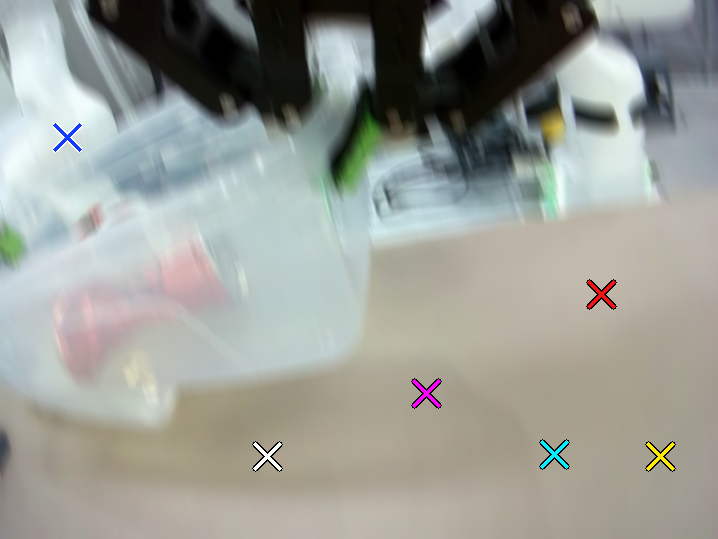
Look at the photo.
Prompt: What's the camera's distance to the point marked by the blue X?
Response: 20.6 in

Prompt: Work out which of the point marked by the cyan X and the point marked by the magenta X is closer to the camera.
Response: the point marked by the cyan X

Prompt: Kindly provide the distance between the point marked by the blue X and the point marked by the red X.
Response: 29.4 in

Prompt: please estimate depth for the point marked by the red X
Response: 11.1 in

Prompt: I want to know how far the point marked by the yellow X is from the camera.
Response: 7.1 in

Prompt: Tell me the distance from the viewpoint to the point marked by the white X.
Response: 10.6 in

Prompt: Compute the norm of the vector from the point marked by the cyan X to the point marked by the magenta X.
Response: 3.9 in

